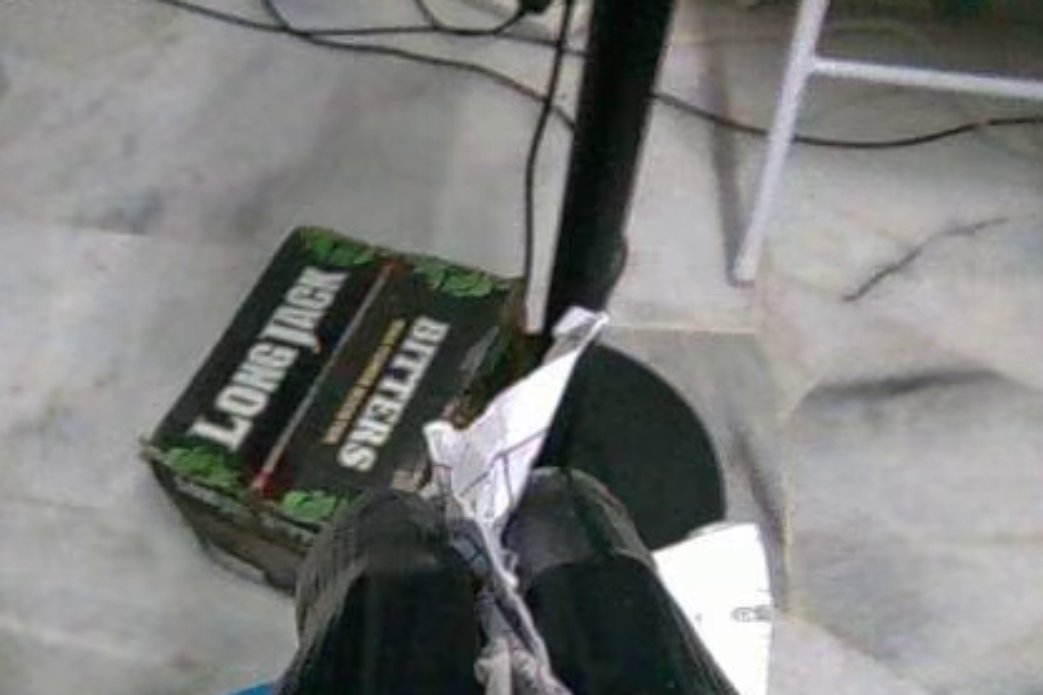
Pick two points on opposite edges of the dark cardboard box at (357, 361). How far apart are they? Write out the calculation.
True span ≈ 24.7 cm
Edges: (229, 550), (430, 256)
Span in the image = sqrt((430 - 229)^2 + (550 - 256)^2) = 356 px
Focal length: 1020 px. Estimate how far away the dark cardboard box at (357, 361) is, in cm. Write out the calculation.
Distance = focal length * true span / span in the image = 1020 * 24.7 / 356 = 70.8 cm
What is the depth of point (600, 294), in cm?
57.9
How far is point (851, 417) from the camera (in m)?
0.82
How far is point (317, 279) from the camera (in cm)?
71.8
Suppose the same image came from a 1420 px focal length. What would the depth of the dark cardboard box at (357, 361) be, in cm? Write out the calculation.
Distance = focal length * true span / span in the image = 1420 * 24.7 / 356 = 98.5 cm
